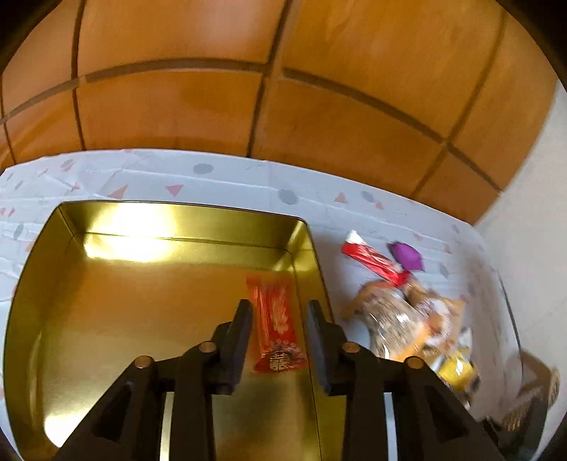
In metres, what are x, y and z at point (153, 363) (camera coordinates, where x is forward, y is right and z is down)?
(0.061, -0.045, 0.042)

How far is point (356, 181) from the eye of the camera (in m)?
0.396

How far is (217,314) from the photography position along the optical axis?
0.177 metres

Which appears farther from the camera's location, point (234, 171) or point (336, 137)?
point (336, 137)

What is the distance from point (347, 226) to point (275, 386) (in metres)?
0.227

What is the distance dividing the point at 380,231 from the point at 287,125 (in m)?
0.230

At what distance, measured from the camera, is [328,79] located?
0.261 metres

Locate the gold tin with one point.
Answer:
[43, 283]

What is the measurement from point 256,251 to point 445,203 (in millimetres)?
539

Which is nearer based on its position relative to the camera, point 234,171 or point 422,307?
point 422,307

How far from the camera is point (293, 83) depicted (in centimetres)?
26.9

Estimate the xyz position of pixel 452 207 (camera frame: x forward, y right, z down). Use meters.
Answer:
(0.466, 0.485, -0.113)

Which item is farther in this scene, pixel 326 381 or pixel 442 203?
pixel 442 203

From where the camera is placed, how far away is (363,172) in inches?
15.74

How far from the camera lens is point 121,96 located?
23.5 centimetres

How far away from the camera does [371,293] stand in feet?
0.663

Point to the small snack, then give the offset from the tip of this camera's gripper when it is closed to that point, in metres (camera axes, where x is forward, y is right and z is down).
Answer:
(274, 330), offset (0.035, -0.003, 0.032)

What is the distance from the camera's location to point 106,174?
9.74 inches

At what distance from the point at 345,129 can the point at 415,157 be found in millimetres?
172
